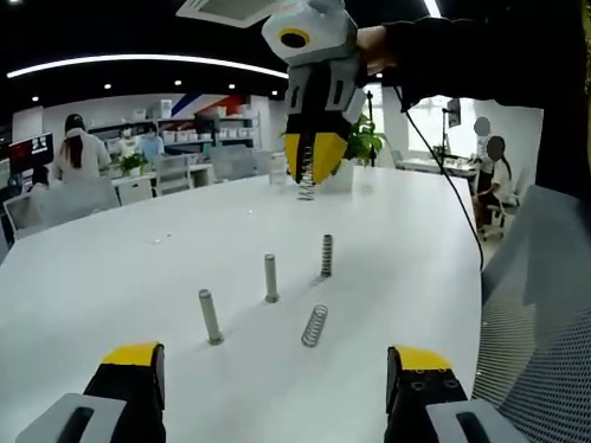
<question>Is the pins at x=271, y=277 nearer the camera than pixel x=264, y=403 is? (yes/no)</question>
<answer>no</answer>
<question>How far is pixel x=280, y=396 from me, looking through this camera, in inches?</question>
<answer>6.3 in</answer>
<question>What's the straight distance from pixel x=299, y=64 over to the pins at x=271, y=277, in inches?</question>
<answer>9.3 in</answer>
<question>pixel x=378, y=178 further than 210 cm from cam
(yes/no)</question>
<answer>no</answer>
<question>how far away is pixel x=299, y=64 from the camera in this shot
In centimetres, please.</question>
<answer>22.6 cm</answer>
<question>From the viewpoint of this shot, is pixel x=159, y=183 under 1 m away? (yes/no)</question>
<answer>no</answer>
